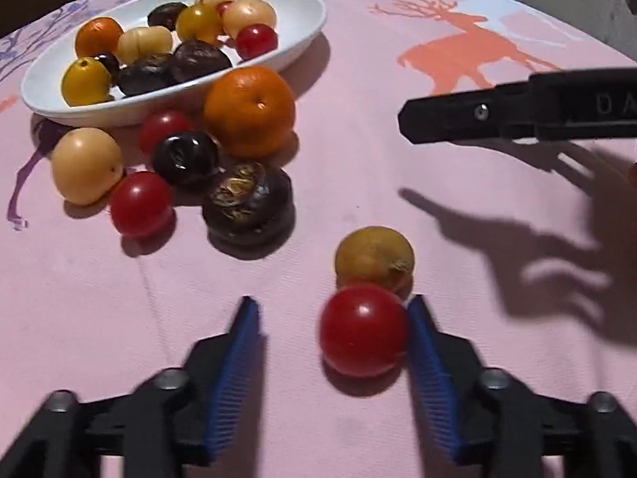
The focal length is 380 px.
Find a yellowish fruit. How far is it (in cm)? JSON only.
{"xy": [374, 260], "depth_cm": 12.7}
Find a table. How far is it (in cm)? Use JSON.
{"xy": [493, 8], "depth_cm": 35.9}
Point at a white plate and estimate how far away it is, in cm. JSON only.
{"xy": [44, 95], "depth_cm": 22.4}
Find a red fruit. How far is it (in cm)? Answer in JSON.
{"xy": [363, 330], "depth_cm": 10.4}
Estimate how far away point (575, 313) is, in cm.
13.0
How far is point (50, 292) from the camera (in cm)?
14.1
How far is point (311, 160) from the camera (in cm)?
19.7
